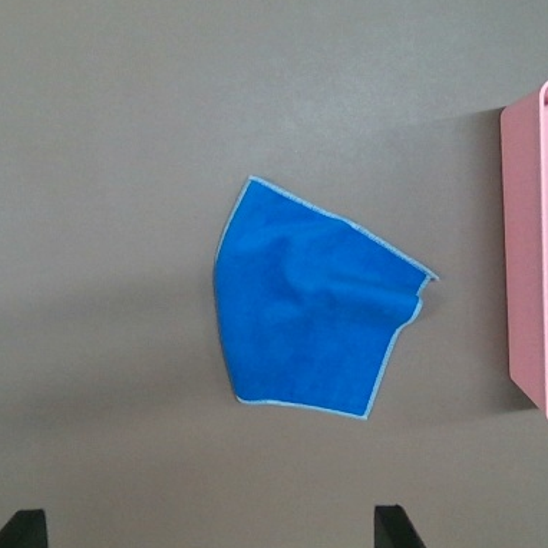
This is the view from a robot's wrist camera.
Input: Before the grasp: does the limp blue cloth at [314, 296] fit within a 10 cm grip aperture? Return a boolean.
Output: False
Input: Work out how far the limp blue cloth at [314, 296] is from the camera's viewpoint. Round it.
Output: 59 cm
